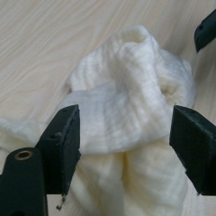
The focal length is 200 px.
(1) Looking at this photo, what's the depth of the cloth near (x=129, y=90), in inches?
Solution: 4.7
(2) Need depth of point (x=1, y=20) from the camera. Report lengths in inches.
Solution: 8.9
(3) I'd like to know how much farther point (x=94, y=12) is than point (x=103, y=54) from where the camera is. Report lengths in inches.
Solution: 3.2
